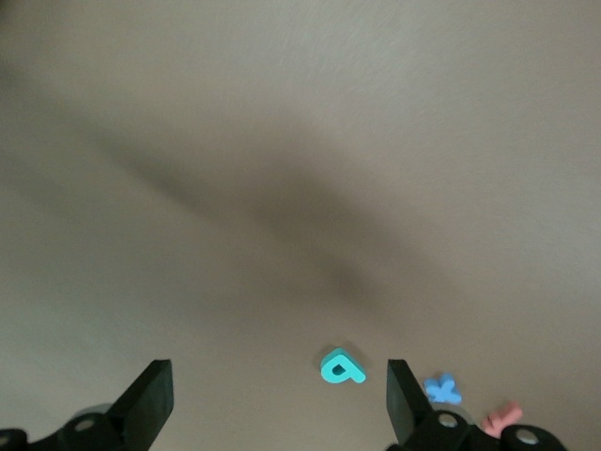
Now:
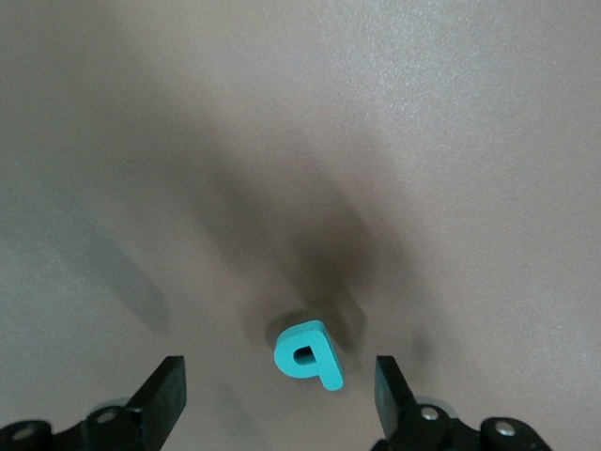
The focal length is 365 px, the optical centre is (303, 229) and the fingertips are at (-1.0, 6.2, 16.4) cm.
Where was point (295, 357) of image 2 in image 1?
[333, 372]
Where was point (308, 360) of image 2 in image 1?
[341, 371]
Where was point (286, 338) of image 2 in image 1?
[325, 363]
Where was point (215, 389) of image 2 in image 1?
[283, 398]
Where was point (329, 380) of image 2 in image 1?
[357, 377]
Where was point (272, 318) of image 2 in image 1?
[313, 355]
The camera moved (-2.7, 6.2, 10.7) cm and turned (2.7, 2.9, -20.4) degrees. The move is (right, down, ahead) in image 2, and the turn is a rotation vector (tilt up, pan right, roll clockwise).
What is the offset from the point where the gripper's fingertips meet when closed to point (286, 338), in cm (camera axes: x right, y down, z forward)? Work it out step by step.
Match in image 1: (325, 363)
Lens distortion: small
Without the rotation = (325, 363) rotated by (-2.7, -2.9, 20.4) degrees = (255, 379)
Shift in y = 379 − 338 = 41 px
Pixels from centre = 379 − 229 = 150 px
Depth = (focal length × move down − pixels from centre × move ahead) / shift = (365 × 6.2 − 150 × 10.7) / 41 = (2263 − 1605) / 41 = 658 / 41 = 16.0 cm
Right of the camera = (x − centre x) × depth / focal length = (286 − 303) × 16.0 / 365 = -0.7 cm
Down from the camera = (y − centre y) × depth / focal length = (338 − 229) × 16.0 / 365 = 4.8 cm
Offset = (right, down, depth) − fingertips = (-0.7, 4.8, 16.0) − (-1.0, 6.2, 16.4) = (0.3, -1.4, -0.4) cm
Would closing now pinch that exact spot? maybe
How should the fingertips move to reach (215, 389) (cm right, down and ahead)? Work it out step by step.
Match in image 1: (283, 398)
Lens distortion: too large to triangulate
Depth by eye ≈ 17.4 cm
Right of the camera = (x − centre x) × depth / focal length = (215 − 303) × 17.4 / 365 = -4.2 cm
Down from the camera = (y − centre y) × depth / focal length = (389 − 229) × 17.4 / 365 = 7.6 cm
Offset = (right, down, depth) − fingertips = (-4.2, 7.6, 17.4) − (-1.0, 6.2, 16.4) = (-3.2, 1.4, 1.0) cm
Would closing now pinch that exact spot? maybe
